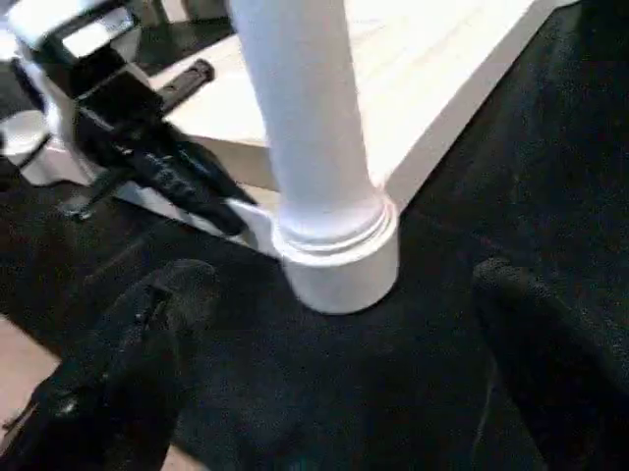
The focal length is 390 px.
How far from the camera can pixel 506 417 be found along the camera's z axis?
151 millimetres

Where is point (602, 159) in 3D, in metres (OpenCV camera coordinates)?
(0.195, -0.054, 0.257)

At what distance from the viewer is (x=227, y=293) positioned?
9.29 inches

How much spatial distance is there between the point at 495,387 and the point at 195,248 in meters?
0.20

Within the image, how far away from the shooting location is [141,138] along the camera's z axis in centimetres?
23.1

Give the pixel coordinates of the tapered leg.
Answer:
(295,107)

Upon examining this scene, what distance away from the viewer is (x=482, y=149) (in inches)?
11.45

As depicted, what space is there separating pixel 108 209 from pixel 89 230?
2.7 cm

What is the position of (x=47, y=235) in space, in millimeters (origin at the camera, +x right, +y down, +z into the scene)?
(-230, -3, 336)

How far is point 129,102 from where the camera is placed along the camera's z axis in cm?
22.7

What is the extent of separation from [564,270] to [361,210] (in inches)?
4.52

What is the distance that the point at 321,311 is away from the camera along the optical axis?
207mm

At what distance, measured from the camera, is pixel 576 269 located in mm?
198

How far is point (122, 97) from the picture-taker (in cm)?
22.6
